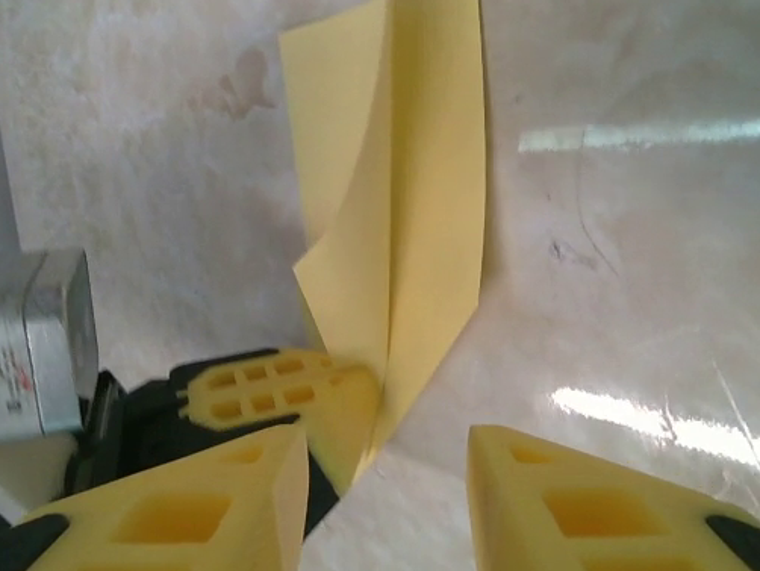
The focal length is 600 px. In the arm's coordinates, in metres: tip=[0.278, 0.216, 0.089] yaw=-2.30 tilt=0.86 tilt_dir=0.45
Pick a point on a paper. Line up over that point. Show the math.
Paper: at (382, 76)
Going straight down, the gripper lands at: (622, 334)
Gap right in the image ≈ -0.082 m
Gap up in the image ≈ 0.068 m
Image right, in the arm's axes = (cos(yaw), sin(yaw)) = (cos(-2.30), sin(-2.30)) = (-0.666, -0.746)
Image up, in the arm's axes = (-sin(yaw), cos(yaw)) = (0.746, -0.666)
Move = gap right · image right + gap up · image up = -0.082 · (-0.666, -0.746) + 0.068 · (0.746, -0.666) = (0.105, 0.016) m
Goal = tip + move = (0.278, 0.216) + (0.105, 0.016) = (0.383, 0.232) m
Distance to move = √(0.105² + 0.016²) = 0.106 m
Already lined up (within 0.02 m)? 0.106 ≥ 0.02, so no
